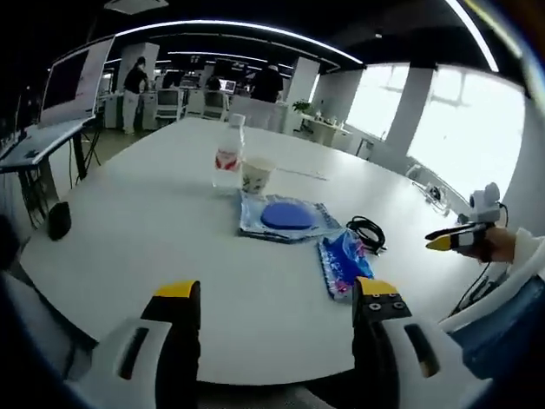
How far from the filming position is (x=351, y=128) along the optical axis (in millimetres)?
3765

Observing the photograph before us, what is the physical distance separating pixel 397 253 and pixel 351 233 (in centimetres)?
17.7

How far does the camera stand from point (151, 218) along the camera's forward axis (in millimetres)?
281

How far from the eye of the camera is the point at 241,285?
0.235m

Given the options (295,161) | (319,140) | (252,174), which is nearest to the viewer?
(252,174)

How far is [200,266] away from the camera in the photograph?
0.240m

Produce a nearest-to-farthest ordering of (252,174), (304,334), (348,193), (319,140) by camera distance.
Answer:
(304,334) → (252,174) → (348,193) → (319,140)

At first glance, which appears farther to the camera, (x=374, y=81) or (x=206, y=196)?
(x=374, y=81)

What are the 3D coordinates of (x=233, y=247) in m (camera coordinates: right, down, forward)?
(-0.064, 0.070, 0.287)

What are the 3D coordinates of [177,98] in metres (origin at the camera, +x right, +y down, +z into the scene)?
(-1.498, -1.642, 2.223)

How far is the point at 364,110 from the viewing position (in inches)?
134.85

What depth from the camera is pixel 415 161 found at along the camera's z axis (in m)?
2.099

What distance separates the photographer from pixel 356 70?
3.649 m

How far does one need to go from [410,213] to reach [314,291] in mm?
671

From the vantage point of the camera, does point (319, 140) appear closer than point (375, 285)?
No

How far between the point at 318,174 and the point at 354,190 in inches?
6.03

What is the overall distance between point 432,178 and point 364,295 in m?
2.685

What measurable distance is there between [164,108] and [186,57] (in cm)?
131.6

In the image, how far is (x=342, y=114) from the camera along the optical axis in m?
4.272

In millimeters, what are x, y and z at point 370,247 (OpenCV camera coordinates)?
(224, 100, 366)

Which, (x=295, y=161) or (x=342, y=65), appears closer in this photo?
(x=295, y=161)

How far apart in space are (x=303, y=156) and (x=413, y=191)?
87.4 cm

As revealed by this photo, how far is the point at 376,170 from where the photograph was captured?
1066mm
